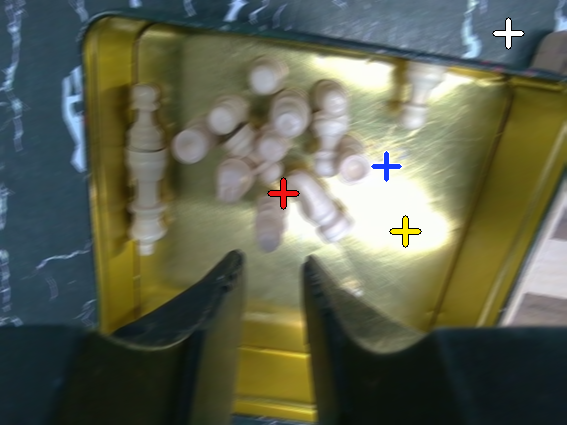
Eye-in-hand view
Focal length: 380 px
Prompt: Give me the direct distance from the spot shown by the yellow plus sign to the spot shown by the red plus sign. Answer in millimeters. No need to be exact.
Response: 66 mm

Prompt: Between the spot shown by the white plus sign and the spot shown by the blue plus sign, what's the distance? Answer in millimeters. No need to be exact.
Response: 76 mm

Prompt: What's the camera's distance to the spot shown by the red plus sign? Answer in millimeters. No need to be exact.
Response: 190 mm

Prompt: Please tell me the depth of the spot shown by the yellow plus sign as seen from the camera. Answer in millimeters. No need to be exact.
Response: 197 mm

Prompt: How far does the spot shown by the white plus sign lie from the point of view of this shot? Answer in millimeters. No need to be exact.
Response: 166 mm

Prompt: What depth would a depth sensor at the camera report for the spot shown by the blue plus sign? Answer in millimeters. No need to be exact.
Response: 185 mm

